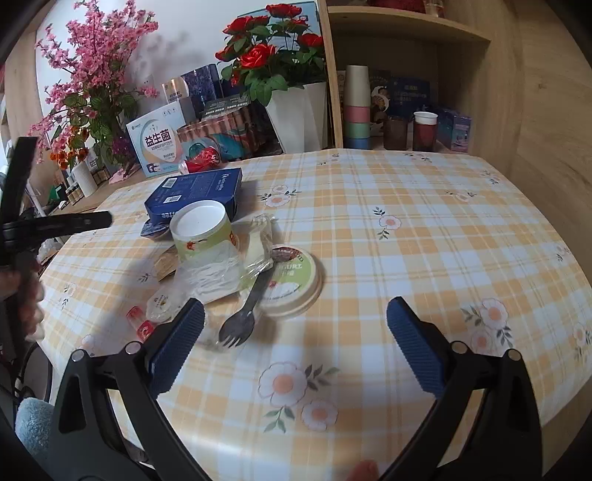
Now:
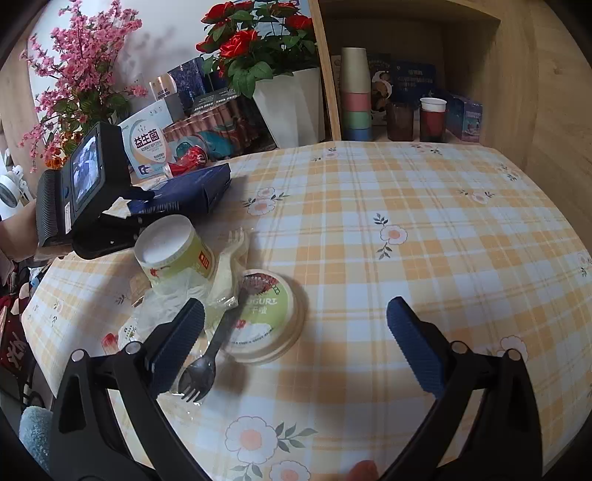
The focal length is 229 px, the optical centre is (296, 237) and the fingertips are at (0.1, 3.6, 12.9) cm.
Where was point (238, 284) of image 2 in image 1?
[269, 252]
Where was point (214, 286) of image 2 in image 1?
[249, 254]
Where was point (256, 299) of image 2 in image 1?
[284, 265]
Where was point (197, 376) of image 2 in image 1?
[238, 325]
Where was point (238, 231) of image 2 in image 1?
[260, 217]
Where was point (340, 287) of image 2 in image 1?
[349, 259]
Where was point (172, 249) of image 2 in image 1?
[208, 226]
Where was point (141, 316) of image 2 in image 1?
[175, 285]
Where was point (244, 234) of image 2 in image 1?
[267, 219]
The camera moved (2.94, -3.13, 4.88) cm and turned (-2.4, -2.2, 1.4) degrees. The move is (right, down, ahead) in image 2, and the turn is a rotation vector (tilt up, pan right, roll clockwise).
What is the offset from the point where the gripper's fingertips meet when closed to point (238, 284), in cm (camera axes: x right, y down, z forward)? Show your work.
Same point in image 1: (269, 252)
Lens distortion: small
Without the rotation = (269, 252) rotated by (2.4, 2.2, -1.4) degrees = (278, 243)
Shift in y = 243 - 284 = -41 px
Pixels from centre = 243 - 237 = 6 px
Depth = (focal length · move down - pixels from centre · move ahead) / shift = (229 · (-3.13) - 6 · 4.88) / (-41) = (-716.77 - 29.28) / (-41) = -746.05 / (-41) = 18.2 cm
Right of the camera ≈ -4.8 cm
Down from the camera ≈ 3.9 cm
From the fingertips = (right, down, depth) - fingertips = (-4.8, 3.9, 18.2) - (0.1, 3.6, 12.9) = (-4.9, 0.3, 5.3) cm
Would closing now pinch that exact spot? no
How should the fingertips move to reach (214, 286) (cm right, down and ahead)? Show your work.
Same point in image 1: (249, 254)
Lens distortion: too large to triangulate
Depth ≈ 18.0 cm
Right of the camera ≈ -6.9 cm
Down from the camera ≈ 4.2 cm
From the fingertips = (right, down, depth) - fingertips = (-6.9, 4.2, 18.0) - (0.1, 3.6, 12.9) = (-7.0, 0.6, 5.1) cm
Would closing now pinch that exact spot? no
